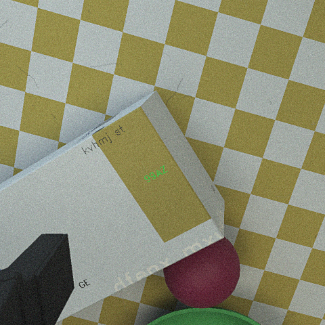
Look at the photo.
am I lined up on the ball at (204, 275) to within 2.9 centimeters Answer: Nope
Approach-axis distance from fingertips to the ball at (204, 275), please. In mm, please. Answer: Approximately 108 millimeters
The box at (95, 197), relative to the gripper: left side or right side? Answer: Left
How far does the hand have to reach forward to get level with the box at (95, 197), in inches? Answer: Approximately 4.0 inches
